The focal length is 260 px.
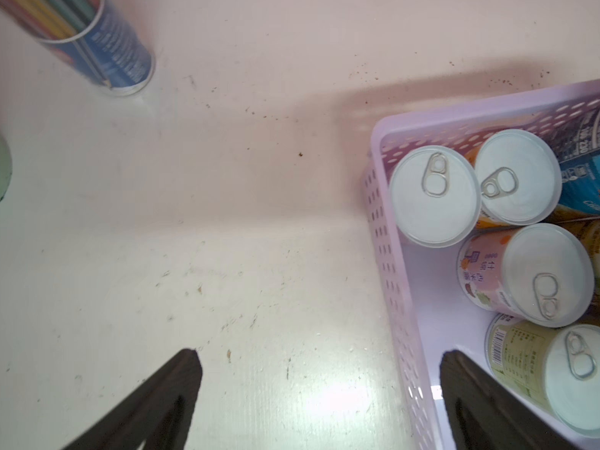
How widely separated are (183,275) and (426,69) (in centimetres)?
32.7

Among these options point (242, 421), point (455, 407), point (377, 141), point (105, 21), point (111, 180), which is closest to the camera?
point (455, 407)

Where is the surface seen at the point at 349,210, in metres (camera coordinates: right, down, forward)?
(0.051, -0.014, 0.258)

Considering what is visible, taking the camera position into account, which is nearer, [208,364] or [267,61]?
[208,364]

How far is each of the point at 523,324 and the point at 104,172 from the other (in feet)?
1.353

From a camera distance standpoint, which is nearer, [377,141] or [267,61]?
[377,141]

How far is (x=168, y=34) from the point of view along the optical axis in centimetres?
27.9

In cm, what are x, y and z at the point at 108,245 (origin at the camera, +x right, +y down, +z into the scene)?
(-18.0, 1.8, 25.7)

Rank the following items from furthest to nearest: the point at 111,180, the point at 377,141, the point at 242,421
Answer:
1. the point at 111,180
2. the point at 242,421
3. the point at 377,141

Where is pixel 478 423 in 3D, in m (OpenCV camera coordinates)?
(0.053, 0.055, 0.073)

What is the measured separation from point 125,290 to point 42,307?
7.3 centimetres

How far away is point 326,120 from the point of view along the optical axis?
0.268 m

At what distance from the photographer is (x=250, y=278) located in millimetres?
252

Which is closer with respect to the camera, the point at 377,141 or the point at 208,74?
the point at 377,141

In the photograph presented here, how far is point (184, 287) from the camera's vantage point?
9.93 inches

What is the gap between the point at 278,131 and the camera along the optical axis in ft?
0.878

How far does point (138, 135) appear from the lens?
0.268 m

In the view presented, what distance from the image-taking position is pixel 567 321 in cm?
18.3

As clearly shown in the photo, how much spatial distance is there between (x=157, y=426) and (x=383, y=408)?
0.223m

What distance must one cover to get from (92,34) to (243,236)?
18.5 cm

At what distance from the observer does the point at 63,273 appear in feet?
0.837

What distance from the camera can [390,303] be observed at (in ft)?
0.745

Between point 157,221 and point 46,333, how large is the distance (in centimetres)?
13.1
